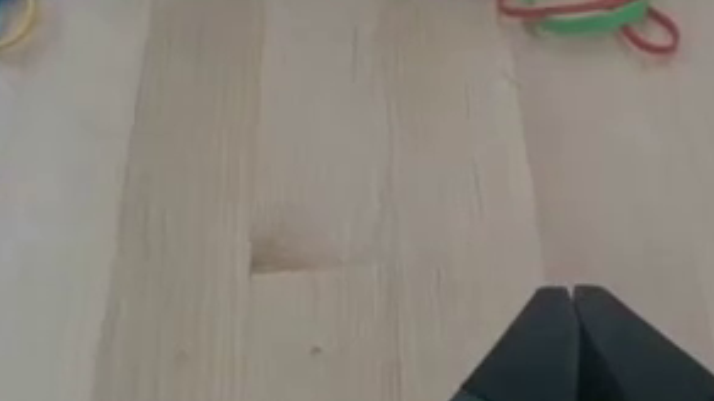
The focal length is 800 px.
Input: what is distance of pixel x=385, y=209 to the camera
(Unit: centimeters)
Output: 26.6 centimeters
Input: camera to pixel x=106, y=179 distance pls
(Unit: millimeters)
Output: 293 millimeters
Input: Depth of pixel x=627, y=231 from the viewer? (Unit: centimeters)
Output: 24.5 centimeters
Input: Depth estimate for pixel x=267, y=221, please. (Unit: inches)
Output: 10.7 inches
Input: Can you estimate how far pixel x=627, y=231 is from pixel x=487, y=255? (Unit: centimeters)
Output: 4.5 centimeters
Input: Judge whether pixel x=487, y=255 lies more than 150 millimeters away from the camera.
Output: yes
